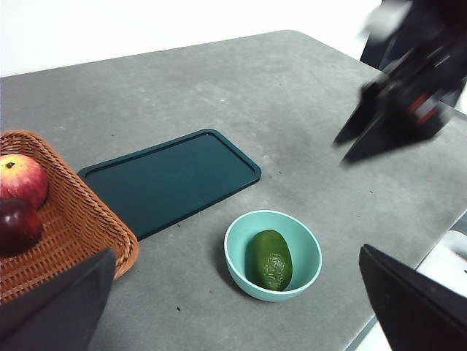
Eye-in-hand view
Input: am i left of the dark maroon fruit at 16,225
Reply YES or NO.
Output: NO
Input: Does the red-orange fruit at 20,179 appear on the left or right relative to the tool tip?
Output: left
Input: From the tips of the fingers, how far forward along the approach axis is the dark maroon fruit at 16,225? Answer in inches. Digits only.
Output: 8.7
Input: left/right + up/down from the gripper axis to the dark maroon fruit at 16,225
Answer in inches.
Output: left by 9.7 / down by 4.3
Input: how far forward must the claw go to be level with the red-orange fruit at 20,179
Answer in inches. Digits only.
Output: 10.6
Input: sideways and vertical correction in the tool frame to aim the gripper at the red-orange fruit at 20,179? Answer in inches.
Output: left by 10.4 / down by 2.9
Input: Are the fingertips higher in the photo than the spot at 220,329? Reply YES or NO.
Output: YES
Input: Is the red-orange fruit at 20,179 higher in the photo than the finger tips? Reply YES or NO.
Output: YES
